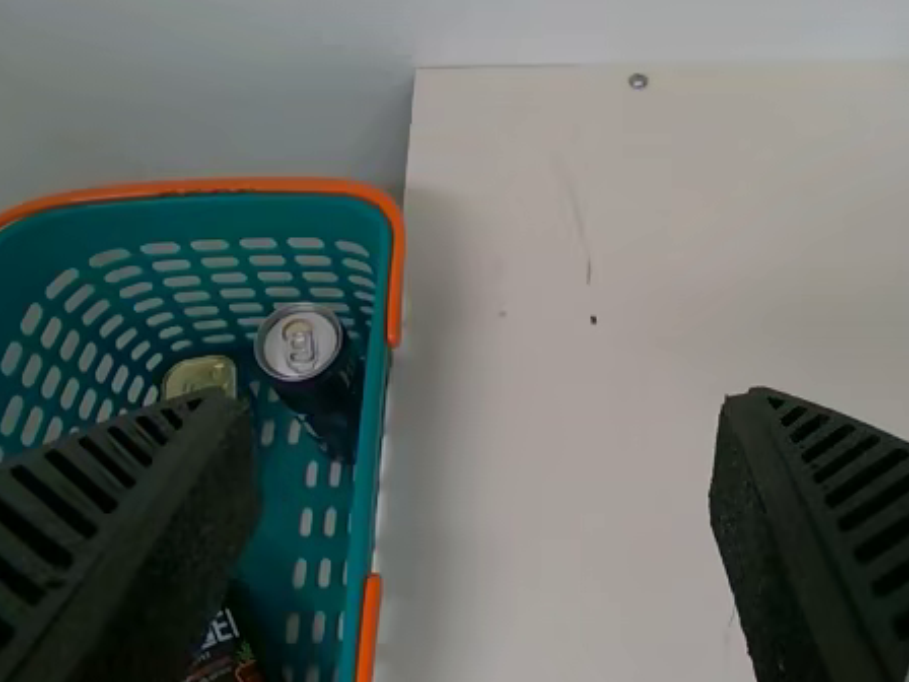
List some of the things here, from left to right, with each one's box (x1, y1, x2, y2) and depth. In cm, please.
gold can: [162, 355, 237, 400]; 59.5 cm
dark soda can: [254, 302, 363, 465]; 48.6 cm

